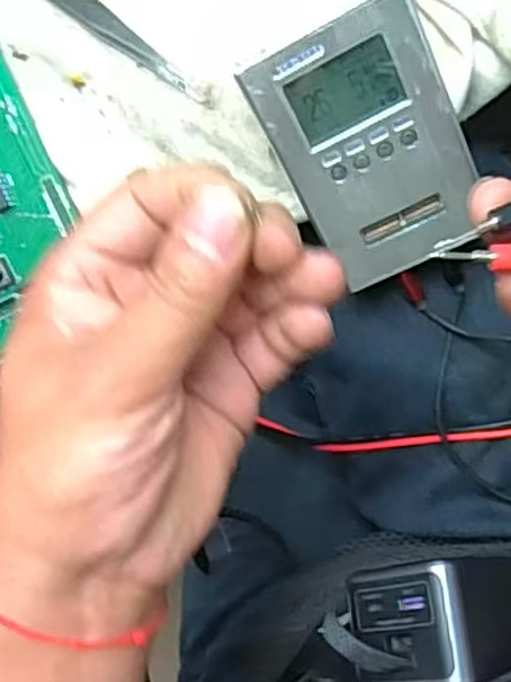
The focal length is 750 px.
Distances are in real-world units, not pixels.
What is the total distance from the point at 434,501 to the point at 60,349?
0.23 m

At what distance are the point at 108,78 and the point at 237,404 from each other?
15.4cm

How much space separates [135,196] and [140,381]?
0.196 feet

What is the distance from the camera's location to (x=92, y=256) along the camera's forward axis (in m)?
0.23

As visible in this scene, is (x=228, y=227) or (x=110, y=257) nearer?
(x=228, y=227)

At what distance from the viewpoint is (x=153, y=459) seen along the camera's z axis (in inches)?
8.40

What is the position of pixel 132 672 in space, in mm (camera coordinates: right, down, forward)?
(-42, 113, 249)

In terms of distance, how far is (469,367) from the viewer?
13.84 inches

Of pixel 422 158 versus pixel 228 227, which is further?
pixel 422 158

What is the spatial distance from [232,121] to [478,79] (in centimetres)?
10.0

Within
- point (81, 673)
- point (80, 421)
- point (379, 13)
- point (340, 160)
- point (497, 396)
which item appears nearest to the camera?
point (80, 421)

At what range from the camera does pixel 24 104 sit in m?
0.33

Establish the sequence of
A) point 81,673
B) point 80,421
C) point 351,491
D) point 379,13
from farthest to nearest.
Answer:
point 351,491 → point 379,13 → point 81,673 → point 80,421

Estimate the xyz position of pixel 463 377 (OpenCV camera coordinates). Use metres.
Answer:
(0.098, 0.017, 0.352)

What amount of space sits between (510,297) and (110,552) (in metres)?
0.14

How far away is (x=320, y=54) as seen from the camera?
0.929 ft

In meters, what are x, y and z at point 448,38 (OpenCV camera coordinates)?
(0.074, -0.115, 0.298)

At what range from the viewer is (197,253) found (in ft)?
0.69

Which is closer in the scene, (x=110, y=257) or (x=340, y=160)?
(x=110, y=257)

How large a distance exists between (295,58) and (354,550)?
0.784 feet

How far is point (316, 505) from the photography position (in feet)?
1.41

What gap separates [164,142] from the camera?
32.4 cm

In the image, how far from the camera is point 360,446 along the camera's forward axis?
15.60 inches
